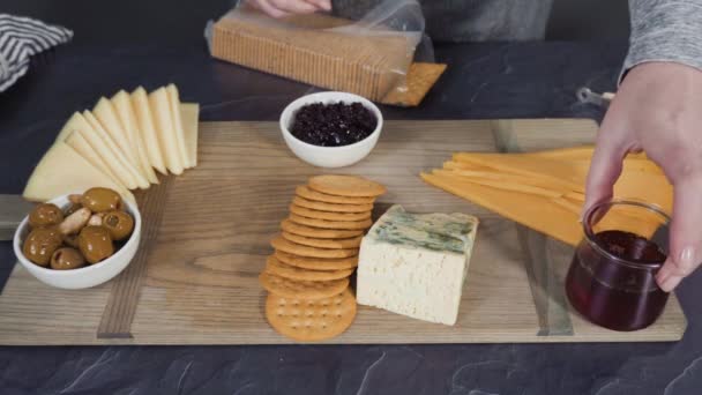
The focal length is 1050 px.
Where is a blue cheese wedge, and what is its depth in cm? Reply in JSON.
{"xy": [416, 263], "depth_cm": 73.1}
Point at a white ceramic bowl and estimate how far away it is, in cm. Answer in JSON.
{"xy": [86, 271], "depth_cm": 74.5}
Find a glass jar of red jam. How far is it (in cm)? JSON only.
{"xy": [620, 265], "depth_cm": 70.8}
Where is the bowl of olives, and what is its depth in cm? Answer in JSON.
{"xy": [79, 238], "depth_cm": 75.2}
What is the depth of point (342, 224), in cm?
77.9
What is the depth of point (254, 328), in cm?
74.5
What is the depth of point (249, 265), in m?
0.794
